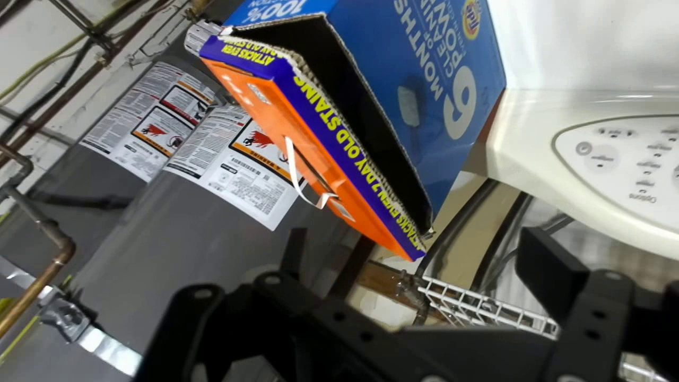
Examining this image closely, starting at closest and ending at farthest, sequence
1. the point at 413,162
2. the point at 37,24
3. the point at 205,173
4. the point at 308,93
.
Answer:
the point at 308,93
the point at 413,162
the point at 205,173
the point at 37,24

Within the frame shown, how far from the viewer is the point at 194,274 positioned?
2.463ft

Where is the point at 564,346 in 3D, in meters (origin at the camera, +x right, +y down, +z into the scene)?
(0.045, 0.031, 0.079)

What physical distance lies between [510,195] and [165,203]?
72.2 cm

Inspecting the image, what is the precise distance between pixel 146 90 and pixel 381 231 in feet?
3.787

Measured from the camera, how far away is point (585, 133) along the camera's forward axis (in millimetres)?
539

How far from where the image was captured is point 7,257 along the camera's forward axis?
101.8cm

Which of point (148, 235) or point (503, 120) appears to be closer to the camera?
point (503, 120)

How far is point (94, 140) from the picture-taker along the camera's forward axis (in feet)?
4.009

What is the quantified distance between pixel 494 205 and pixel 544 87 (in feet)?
1.032

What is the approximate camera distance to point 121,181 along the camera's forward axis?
1.173 meters

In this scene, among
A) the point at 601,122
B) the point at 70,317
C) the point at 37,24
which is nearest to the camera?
the point at 601,122

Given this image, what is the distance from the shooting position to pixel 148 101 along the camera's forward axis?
1273 millimetres

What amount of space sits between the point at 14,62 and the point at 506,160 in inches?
60.81

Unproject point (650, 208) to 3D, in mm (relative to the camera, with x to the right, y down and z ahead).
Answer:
(384, 19, 486)

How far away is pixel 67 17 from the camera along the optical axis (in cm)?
130.0

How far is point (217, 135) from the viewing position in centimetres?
87.4

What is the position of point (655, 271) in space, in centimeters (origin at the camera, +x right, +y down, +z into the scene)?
(51.3, 12.7, 63.9)

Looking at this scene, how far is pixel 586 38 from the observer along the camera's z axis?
47.3 cm

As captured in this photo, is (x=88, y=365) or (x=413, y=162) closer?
(x=413, y=162)

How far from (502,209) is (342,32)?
621mm

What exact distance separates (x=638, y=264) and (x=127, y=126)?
4.440ft

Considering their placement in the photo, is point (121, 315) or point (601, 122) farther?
point (121, 315)
